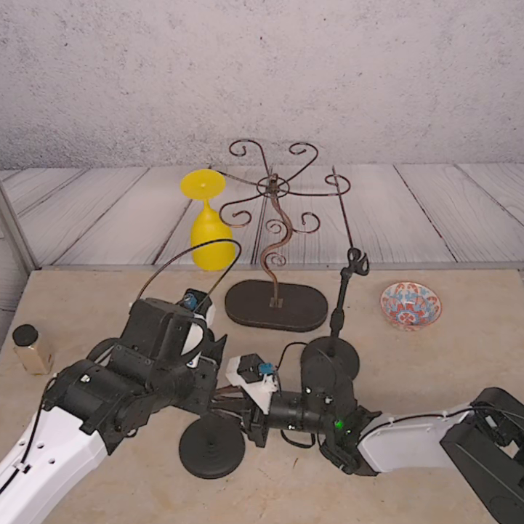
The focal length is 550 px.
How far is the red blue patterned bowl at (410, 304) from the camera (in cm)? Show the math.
Edge pixels: (397, 279), (422, 329)
Actual span ~ 11.5 cm
Span in the image = sqrt((422 - 397)**2 + (329 - 279)**2) = 56 px
Depth = focal length * actual span / span in the image = 550 * 11.5 / 56 = 112.9 cm
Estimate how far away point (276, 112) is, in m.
1.00
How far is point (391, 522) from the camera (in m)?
0.87
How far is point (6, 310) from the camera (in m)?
1.17
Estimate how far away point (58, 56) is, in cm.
91.9
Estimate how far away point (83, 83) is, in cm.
95.4
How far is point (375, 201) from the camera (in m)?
1.15
